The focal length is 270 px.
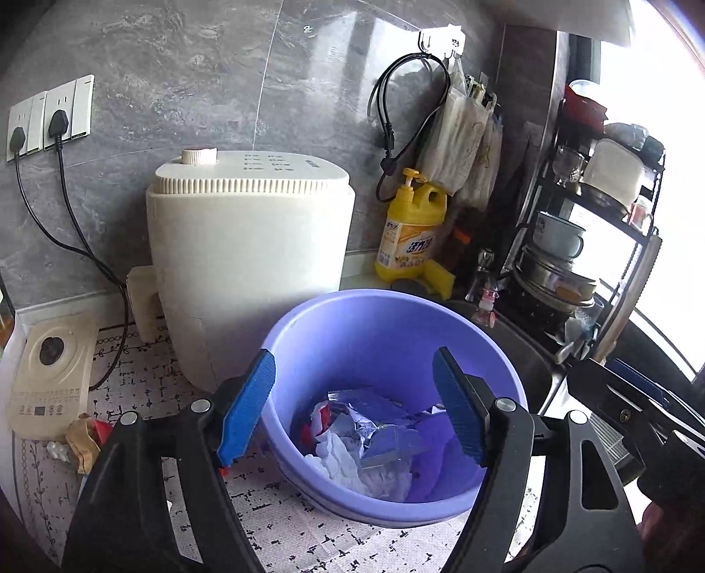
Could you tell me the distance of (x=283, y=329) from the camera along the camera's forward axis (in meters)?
0.184

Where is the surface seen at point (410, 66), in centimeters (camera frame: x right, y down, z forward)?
(11.4, -42.2, 39.7)

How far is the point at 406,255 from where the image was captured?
561 mm

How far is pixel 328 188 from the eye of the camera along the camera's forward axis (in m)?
0.207

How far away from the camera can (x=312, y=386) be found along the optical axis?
25.3 centimetres

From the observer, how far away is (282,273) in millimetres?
219

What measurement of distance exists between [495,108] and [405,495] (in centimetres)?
72.1

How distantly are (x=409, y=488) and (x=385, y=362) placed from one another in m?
0.136

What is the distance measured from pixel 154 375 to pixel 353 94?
20.99 inches

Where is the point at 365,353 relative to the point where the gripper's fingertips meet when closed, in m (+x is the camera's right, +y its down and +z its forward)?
(0.014, 0.038, 0.141)

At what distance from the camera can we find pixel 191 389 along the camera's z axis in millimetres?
282

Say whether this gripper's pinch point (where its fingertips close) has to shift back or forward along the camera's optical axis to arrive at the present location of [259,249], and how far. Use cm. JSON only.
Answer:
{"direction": "forward", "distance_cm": 6.8}

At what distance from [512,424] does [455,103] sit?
1.870ft

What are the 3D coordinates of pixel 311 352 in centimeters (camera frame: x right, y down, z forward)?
(-3.5, 6.1, 22.9)

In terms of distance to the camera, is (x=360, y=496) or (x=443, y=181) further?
(x=443, y=181)

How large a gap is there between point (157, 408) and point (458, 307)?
23.58 inches

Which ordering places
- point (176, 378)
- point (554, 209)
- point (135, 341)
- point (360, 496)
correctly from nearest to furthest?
point (360, 496), point (176, 378), point (135, 341), point (554, 209)

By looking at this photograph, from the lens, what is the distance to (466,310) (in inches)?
22.41

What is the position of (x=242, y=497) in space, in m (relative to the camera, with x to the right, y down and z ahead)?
(-0.109, 0.215, 0.190)

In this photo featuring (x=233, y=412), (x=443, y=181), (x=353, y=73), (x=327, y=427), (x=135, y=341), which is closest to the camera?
(x=233, y=412)

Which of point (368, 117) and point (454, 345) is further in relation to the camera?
point (368, 117)

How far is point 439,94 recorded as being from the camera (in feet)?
1.526

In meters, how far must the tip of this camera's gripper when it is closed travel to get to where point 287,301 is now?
0.121

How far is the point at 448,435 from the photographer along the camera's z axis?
0.730ft

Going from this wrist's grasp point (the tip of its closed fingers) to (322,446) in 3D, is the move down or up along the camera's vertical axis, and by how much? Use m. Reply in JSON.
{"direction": "down", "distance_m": 0.108}

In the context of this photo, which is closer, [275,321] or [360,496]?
[360,496]
